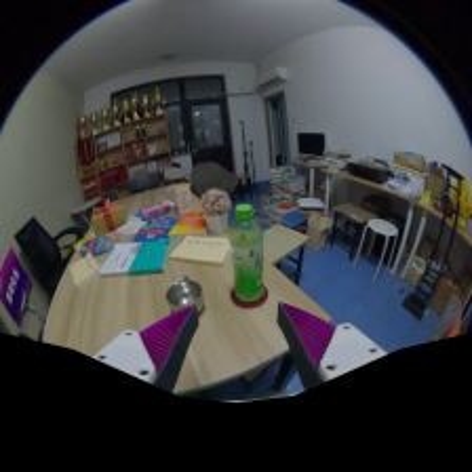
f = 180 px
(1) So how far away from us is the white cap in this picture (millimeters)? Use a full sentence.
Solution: I don't see a white cap.
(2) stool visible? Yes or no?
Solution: Yes.
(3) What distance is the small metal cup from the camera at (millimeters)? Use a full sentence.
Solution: The small metal cup is at a depth of 369 mm.
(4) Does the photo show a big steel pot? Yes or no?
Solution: No.
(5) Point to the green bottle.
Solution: (247, 251)
